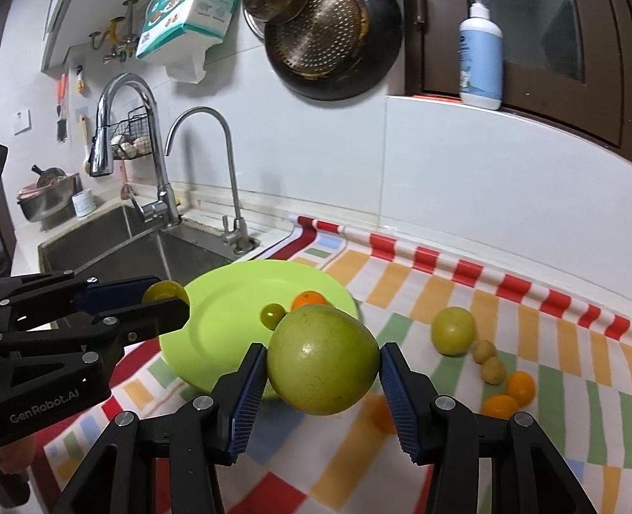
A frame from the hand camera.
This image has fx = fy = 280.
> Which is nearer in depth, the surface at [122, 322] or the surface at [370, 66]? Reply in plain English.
The surface at [122, 322] is the nearer one.
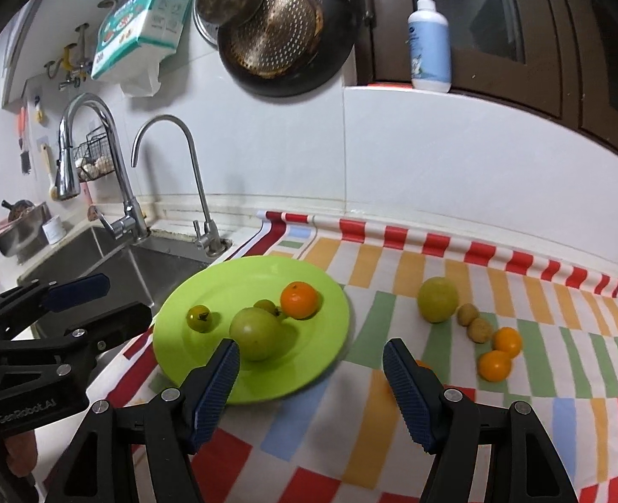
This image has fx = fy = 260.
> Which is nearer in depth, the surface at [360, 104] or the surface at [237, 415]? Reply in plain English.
The surface at [237, 415] is the nearer one.
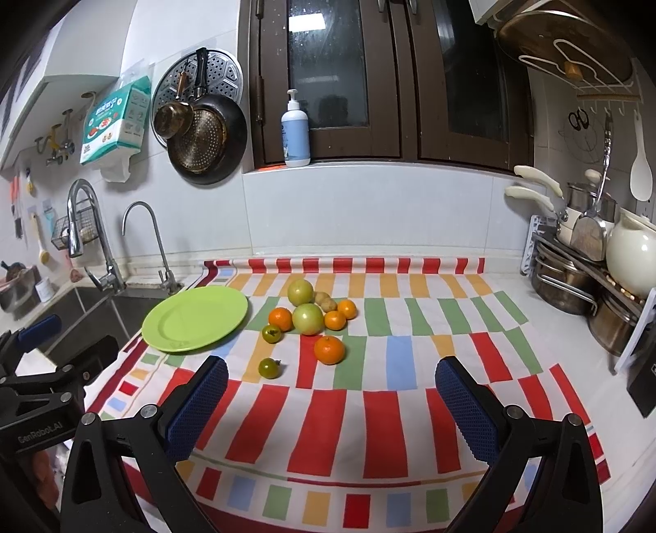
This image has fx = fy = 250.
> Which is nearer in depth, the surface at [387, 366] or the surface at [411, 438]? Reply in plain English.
The surface at [411, 438] is the nearer one.
